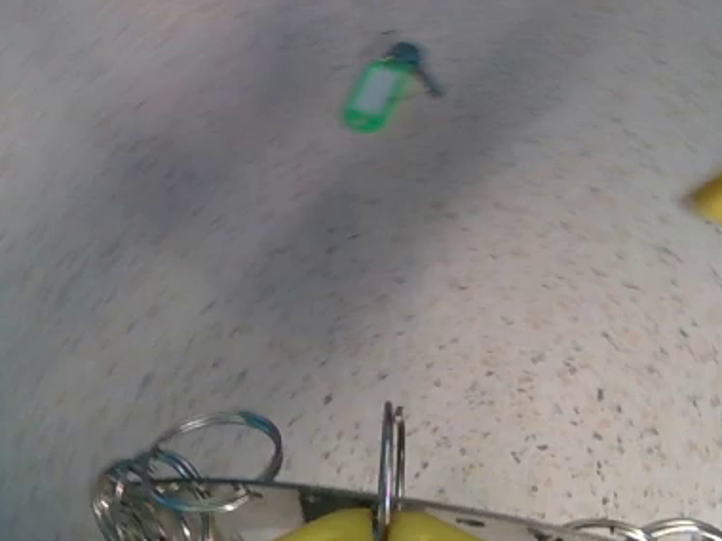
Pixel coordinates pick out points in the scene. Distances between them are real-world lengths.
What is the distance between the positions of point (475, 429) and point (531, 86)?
18.7 centimetres

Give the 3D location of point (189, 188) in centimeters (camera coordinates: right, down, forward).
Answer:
(-8.1, -3.8, 35.0)

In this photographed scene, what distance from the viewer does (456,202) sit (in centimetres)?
34.6

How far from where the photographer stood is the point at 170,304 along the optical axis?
320mm

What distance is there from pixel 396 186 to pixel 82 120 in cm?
16.1

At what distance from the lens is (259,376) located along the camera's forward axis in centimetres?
30.3

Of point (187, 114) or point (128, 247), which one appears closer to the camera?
point (128, 247)

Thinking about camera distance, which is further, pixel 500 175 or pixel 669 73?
pixel 669 73

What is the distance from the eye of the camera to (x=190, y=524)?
4.54 inches

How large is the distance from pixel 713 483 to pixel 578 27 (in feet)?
0.813

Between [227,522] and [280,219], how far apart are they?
0.785 feet

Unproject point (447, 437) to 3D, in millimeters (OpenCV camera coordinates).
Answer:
(34, 66, 290)

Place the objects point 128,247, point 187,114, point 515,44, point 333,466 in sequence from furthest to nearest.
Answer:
point 515,44 > point 187,114 > point 128,247 > point 333,466

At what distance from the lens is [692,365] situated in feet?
0.998

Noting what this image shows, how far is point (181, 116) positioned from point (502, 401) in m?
0.210

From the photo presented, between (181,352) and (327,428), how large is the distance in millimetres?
70

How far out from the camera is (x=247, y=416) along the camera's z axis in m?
0.294

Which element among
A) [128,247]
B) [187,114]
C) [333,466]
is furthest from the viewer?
[187,114]

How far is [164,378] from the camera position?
0.994 feet

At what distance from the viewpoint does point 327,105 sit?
0.375m

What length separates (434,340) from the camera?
31.1 cm

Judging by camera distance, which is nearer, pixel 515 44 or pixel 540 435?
pixel 540 435

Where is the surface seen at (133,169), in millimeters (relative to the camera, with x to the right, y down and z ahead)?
(-109, -48, 356)
